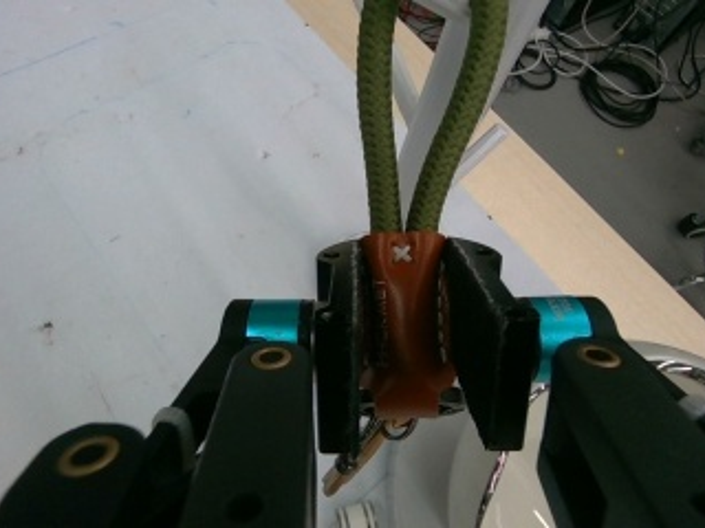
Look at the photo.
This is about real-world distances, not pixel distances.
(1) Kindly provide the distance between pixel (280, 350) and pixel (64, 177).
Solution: roughly 27.2 centimetres
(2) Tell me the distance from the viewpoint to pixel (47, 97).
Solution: roughly 30.3 centimetres
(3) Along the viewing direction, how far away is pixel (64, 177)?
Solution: roughly 28.2 centimetres
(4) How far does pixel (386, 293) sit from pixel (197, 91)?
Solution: roughly 28.0 centimetres
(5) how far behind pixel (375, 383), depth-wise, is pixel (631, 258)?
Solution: roughly 23.7 centimetres
